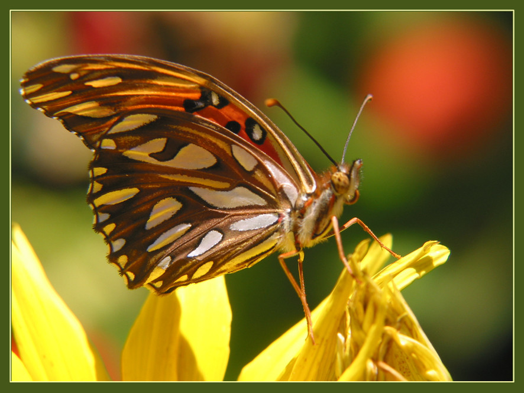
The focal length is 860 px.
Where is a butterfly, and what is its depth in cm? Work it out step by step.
Pixel: (189, 170)
Edges: (26, 76), (393, 253)
Apparent span = √((393 − 26)² + (253 − 76)²) = 407 px
Actual span ≈ 5.4 cm
Depth = focal length × actual span ÷ apparent span = 860 × 5.4 ÷ 407 = 11.4 cm
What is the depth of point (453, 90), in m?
0.132
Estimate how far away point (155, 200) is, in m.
0.117
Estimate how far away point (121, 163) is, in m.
0.116
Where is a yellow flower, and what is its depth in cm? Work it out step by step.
Pixel: (206, 318)
Edges: (14, 335), (419, 327)
Apparent span = √((419 − 14)² + (335 − 327)²) = 405 px
Actual span ≈ 5.2 cm
Depth = focal length × actual span ÷ apparent span = 860 × 5.2 ÷ 405 = 11.0 cm
